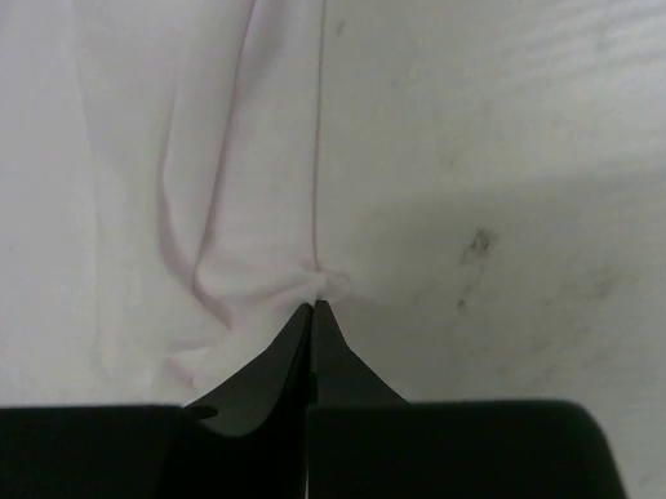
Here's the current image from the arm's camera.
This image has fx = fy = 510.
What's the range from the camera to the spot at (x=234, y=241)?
Maybe 18.1 centimeters.
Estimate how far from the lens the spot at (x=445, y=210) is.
14.5 centimeters or so.
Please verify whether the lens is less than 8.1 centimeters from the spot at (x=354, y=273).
No
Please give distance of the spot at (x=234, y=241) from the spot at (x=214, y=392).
Looks like 10.0 centimeters.
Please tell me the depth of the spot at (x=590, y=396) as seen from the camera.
The depth is 13.7 centimeters.
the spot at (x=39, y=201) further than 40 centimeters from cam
No
